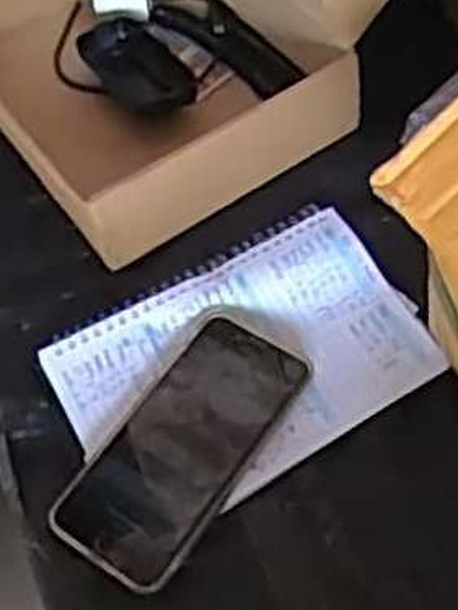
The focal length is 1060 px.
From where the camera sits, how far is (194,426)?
623mm

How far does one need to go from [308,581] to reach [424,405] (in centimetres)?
11.8

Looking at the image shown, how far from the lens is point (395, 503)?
581mm

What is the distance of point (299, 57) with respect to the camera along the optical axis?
28.61 inches

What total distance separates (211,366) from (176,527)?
0.321 ft

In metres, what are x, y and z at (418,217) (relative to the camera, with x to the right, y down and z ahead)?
(0.091, -0.042, 0.503)

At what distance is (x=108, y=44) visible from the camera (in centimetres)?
81.3

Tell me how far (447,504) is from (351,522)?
0.174 feet

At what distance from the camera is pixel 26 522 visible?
61.8cm

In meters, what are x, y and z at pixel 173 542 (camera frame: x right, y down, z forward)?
(-0.029, 0.128, 0.589)

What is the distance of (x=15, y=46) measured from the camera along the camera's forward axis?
848 mm

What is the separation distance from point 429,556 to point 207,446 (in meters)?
0.14

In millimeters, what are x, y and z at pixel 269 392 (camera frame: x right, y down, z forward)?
(25, 51, 632)

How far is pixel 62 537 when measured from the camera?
0.60m

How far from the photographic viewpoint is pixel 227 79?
0.79m

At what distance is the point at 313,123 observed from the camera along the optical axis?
2.318ft

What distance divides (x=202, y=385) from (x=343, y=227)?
0.14 m
